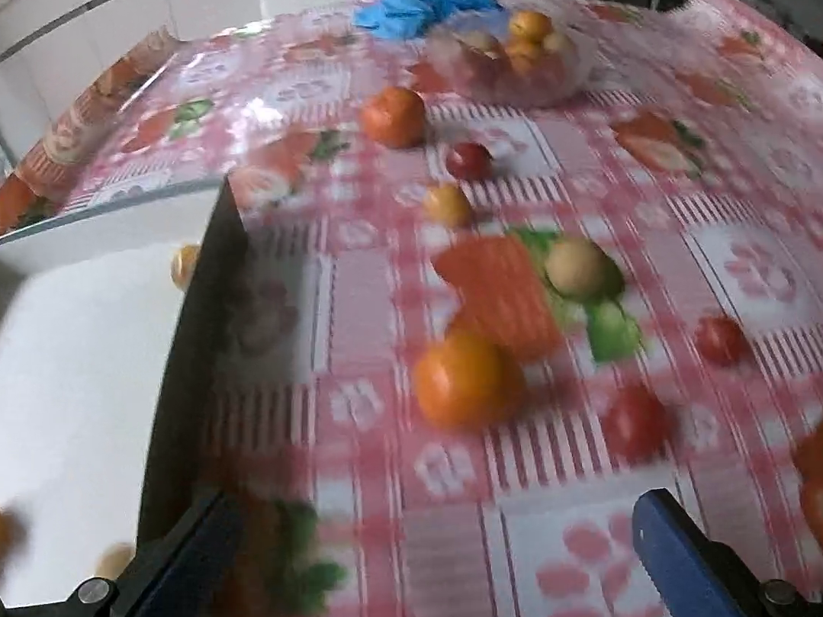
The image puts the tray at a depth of 17.5 cm.
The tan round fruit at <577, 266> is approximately 2.8 cm in width.
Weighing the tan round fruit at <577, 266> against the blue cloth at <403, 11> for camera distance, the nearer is the tan round fruit.
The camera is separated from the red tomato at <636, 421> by 14.5 cm.
